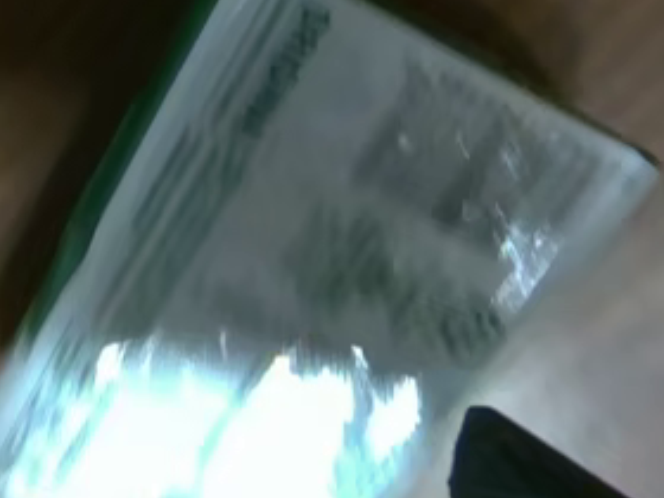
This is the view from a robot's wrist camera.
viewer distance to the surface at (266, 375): 0.101 m
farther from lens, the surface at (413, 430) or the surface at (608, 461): the surface at (608, 461)
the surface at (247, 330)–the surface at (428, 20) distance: 0.050 m
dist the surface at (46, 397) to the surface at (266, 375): 0.029 m
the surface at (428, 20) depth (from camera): 0.110 m
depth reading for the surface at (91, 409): 0.100 m
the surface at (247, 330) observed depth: 0.098 m
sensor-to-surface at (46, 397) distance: 0.098 m
